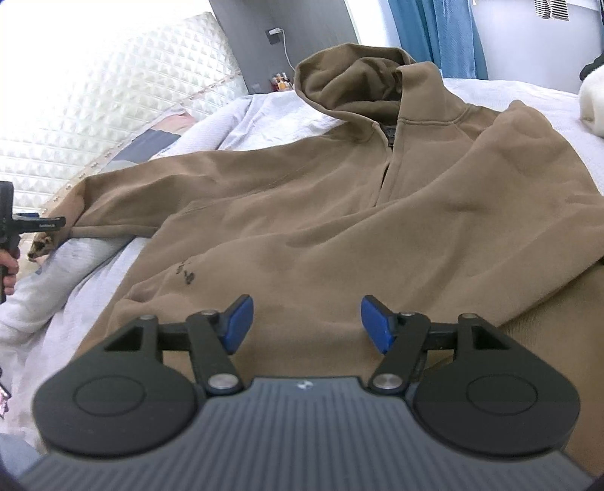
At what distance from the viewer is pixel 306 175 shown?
42.8 cm

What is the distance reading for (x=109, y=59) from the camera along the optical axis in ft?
2.144

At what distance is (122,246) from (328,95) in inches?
18.11

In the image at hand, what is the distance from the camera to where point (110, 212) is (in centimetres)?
40.2

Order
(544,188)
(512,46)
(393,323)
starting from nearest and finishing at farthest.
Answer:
(393,323)
(544,188)
(512,46)

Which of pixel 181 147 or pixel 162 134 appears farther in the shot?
pixel 162 134

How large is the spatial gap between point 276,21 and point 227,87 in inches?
21.92

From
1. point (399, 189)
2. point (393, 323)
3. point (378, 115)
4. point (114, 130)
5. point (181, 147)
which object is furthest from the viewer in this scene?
point (114, 130)

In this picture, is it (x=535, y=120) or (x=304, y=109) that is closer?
(x=535, y=120)

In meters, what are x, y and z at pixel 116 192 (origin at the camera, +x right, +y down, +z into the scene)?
(-0.369, -0.087, 0.445)

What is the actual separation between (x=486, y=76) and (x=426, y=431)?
2.186m

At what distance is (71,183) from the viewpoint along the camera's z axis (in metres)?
0.648

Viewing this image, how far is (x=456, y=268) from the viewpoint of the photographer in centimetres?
17.9

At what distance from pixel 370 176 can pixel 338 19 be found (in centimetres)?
122.3

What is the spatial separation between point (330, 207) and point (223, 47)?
1.147 m

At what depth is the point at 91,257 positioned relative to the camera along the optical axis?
39.5 cm

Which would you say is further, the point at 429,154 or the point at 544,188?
the point at 429,154

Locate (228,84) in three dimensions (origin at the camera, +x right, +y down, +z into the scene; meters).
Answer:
(-0.355, -0.678, 1.082)

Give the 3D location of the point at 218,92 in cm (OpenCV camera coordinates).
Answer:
(-38.5, -62.1, 104.9)

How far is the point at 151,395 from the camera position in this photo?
46mm

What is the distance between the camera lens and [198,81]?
3.166ft

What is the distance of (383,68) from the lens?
16.75 inches

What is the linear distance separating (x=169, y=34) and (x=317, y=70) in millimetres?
841
